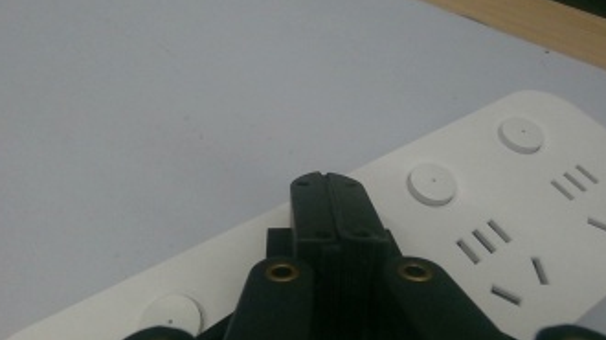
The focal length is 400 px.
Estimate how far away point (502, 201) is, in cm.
12.0
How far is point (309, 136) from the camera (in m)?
0.173
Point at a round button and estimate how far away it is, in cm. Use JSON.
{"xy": [432, 184], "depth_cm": 12.0}
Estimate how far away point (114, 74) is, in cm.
18.9
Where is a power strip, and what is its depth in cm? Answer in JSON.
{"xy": [518, 197], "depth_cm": 12.1}
